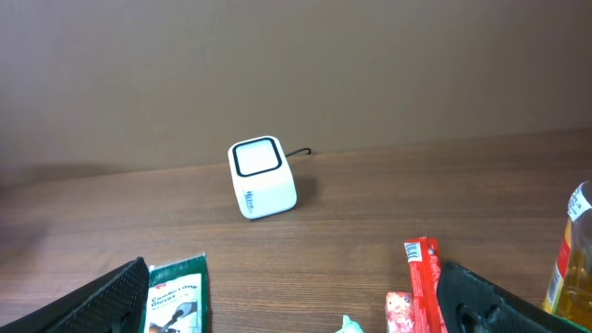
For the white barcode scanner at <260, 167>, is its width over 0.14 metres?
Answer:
No
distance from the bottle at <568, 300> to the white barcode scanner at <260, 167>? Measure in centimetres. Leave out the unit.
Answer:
36.7
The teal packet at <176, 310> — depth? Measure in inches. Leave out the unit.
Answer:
12.9
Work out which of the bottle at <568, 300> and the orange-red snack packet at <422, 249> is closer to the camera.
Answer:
bottle
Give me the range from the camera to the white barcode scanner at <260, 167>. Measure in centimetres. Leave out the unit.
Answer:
46.7
